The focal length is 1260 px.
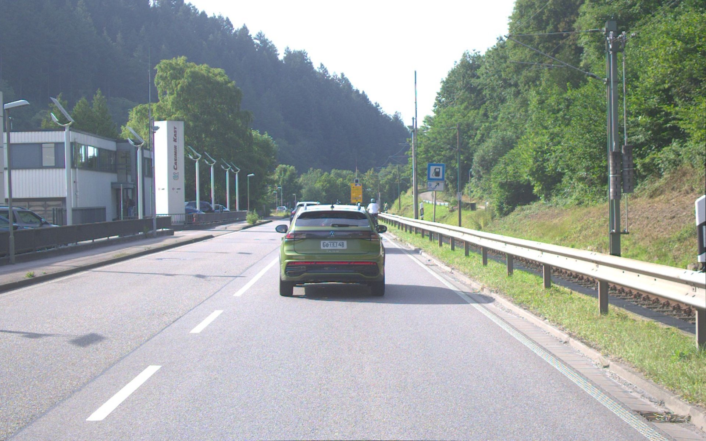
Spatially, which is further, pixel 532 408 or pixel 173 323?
pixel 173 323

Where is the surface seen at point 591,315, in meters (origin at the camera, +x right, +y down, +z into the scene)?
(2.82, 1.16, 14.76)

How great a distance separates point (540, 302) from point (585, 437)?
9402mm

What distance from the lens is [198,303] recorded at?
18683 millimetres

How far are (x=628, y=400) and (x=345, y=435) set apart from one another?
2.69 meters

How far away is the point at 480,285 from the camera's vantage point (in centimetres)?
2327

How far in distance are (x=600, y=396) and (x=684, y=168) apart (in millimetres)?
46291

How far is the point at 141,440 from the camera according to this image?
8.02 meters

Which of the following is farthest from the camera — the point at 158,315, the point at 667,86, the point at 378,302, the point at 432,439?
the point at 667,86

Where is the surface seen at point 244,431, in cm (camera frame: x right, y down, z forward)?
(-71, 144, 845)

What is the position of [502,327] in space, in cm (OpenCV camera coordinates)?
(185, 135, 1537)

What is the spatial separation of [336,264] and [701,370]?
9.64 metres

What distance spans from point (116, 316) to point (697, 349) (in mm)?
8212

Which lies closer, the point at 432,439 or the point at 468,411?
the point at 432,439

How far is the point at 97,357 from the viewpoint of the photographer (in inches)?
482

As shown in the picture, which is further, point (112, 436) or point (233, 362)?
point (233, 362)

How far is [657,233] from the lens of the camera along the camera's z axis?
4659cm

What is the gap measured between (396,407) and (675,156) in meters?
48.0

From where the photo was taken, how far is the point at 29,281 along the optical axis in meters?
22.4

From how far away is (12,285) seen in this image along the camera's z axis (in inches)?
831

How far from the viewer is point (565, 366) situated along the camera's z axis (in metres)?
11.7

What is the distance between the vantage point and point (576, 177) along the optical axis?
76701 millimetres

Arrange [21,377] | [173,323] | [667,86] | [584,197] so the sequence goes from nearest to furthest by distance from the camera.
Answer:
[21,377] < [173,323] < [667,86] < [584,197]
